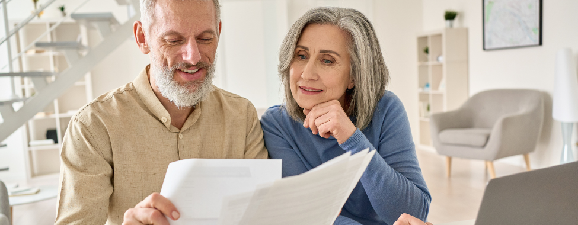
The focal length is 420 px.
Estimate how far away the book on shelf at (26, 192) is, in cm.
318.8
